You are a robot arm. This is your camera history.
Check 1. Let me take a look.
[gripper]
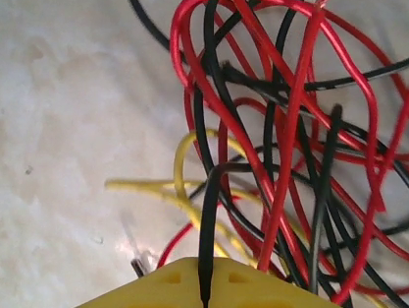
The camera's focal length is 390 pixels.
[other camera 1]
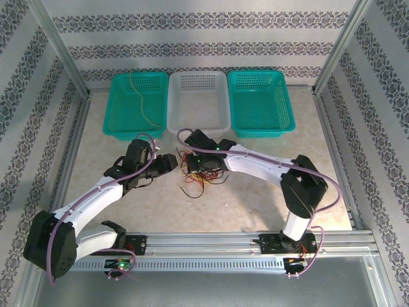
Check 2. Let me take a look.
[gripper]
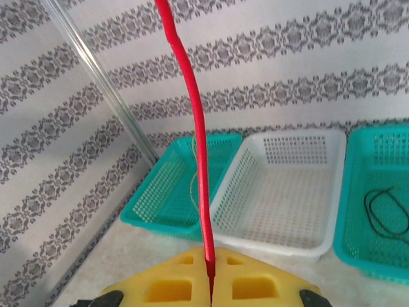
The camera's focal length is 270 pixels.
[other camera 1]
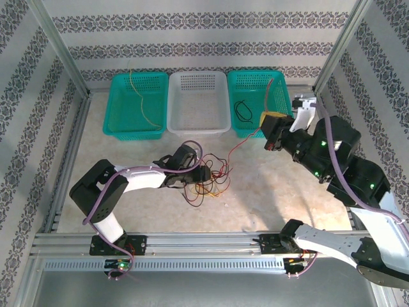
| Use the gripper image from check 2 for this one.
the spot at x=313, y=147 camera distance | 70.2 centimeters |
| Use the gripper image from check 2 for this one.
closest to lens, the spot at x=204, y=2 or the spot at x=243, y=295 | the spot at x=243, y=295 |
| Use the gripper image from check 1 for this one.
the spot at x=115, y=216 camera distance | 20.6 centimeters |
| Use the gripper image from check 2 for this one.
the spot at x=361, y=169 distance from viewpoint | 61.1 centimeters |
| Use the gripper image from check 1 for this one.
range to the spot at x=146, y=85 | 19.4 centimeters |
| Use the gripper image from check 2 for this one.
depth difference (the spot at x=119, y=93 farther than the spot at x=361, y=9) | 44.8 centimeters |
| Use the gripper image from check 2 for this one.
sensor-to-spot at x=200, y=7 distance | 63.6 centimeters |
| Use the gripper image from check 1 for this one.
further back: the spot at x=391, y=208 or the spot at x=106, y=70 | the spot at x=106, y=70 |
